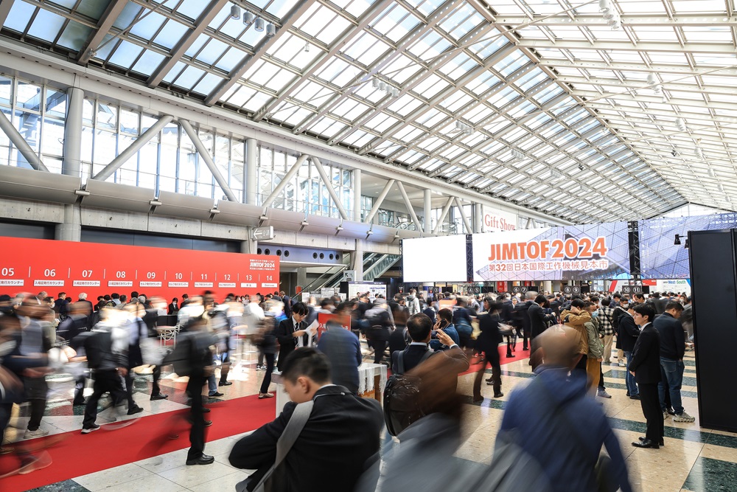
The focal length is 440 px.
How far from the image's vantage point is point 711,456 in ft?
14.5

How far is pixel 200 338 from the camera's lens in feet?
13.7

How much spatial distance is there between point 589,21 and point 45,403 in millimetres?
17457

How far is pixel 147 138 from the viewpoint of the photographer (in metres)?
17.3

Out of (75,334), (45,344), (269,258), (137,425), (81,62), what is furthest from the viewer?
(269,258)

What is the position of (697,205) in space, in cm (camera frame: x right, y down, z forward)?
(3855, -475, 5162)

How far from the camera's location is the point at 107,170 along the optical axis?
1596 centimetres

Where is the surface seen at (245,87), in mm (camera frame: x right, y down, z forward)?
(-5222, -6743, 18750)

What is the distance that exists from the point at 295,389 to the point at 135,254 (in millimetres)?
14659

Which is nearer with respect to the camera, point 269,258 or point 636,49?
point 636,49

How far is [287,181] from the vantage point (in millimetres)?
22266

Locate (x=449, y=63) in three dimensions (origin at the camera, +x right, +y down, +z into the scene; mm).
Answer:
(3569, -8050, 19484)

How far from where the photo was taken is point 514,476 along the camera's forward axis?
151cm

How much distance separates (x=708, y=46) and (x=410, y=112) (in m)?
12.1

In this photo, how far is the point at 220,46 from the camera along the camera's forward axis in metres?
16.1

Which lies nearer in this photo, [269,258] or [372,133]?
[269,258]

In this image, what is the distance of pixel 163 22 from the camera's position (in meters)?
14.4

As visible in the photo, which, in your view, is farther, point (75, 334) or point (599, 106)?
point (599, 106)

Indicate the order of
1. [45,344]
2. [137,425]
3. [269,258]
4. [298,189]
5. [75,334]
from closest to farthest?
[45,344] < [137,425] < [75,334] < [269,258] < [298,189]

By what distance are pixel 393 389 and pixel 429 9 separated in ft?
55.3

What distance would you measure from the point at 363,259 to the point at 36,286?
20.1 m

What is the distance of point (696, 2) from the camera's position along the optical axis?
487 inches

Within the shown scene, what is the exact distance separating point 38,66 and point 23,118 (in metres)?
1.84
